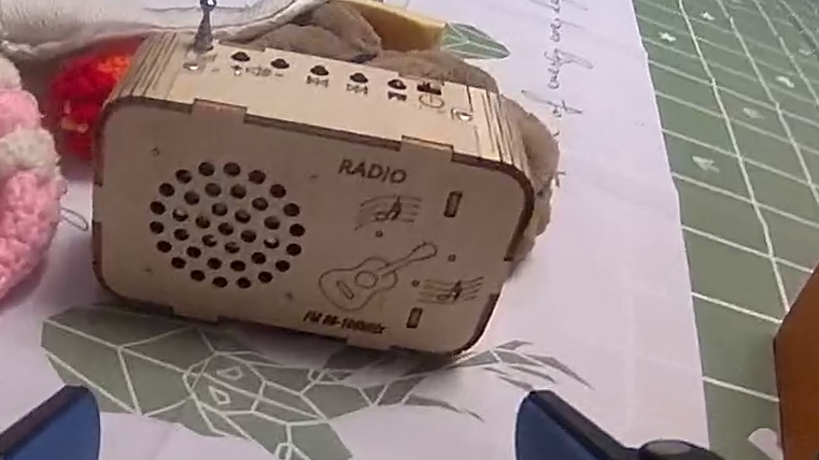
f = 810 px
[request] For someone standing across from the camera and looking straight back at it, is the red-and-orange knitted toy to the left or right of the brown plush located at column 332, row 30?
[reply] Right
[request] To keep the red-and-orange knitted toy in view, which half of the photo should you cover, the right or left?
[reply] Right
